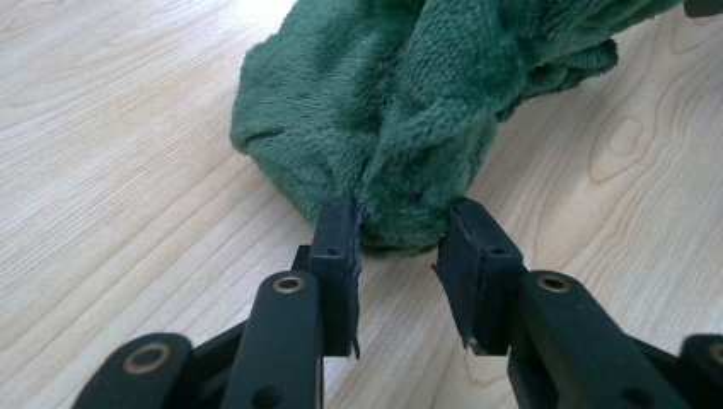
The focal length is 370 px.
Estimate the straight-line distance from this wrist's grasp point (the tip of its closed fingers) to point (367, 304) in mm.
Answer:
38

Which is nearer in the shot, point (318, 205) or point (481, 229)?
point (481, 229)

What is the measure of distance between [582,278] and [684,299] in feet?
0.121

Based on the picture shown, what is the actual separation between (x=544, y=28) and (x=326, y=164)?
61 mm

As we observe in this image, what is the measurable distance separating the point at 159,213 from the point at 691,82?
255 millimetres

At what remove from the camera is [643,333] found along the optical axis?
0.132 metres

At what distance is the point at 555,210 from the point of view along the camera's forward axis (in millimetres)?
152

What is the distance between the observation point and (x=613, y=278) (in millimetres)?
140

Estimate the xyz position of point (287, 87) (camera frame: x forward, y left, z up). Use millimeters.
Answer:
(108, 22, 34)

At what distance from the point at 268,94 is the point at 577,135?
0.455 ft

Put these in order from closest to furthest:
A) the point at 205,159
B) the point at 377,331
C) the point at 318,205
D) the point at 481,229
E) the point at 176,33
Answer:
the point at 481,229 < the point at 318,205 < the point at 377,331 < the point at 205,159 < the point at 176,33

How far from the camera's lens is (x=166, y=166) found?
16.2 cm

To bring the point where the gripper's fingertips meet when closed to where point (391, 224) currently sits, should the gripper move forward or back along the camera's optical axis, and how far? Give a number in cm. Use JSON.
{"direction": "back", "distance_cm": 1.7}

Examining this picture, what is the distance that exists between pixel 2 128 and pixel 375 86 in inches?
7.24

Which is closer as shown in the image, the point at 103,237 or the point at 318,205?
the point at 318,205

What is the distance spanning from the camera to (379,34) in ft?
0.333

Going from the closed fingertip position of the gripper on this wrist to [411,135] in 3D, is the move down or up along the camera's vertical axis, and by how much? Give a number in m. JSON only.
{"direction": "up", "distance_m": 0.024}

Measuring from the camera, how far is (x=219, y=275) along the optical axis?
0.141m

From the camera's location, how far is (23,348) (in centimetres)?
13.0

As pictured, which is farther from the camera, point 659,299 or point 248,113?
point 659,299

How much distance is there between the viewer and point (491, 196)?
155mm

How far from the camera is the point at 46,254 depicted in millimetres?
145

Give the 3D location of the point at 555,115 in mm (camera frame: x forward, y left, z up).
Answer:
(173, -91, 42)

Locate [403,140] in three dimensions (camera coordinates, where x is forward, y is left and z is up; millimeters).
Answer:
(87, -10, 15)

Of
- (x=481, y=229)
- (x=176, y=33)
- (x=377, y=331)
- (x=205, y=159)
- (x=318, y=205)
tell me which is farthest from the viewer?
(x=176, y=33)

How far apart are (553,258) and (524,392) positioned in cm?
9.2

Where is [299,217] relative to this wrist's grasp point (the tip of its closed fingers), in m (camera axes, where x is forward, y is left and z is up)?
(0.038, 0.035, 0.002)
